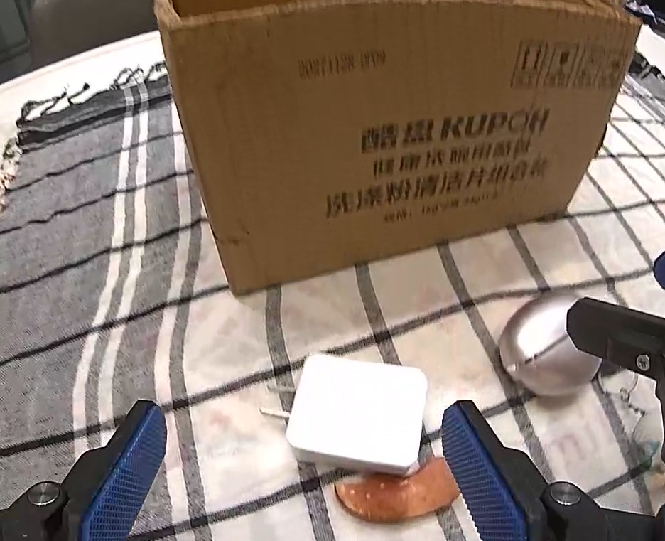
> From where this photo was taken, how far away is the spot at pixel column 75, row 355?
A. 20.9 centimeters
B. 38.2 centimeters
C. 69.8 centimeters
A. 20.9 centimeters
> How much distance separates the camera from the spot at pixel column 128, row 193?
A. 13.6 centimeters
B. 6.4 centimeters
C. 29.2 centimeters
C. 29.2 centimeters
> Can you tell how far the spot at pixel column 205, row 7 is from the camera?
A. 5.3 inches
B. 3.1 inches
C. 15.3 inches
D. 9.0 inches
D. 9.0 inches
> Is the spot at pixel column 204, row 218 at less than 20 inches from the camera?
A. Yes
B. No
A. Yes
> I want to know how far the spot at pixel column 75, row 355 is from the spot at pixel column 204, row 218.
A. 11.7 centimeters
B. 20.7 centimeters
A. 11.7 centimeters
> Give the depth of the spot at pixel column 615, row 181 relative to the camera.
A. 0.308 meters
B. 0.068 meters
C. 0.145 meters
A. 0.308 meters
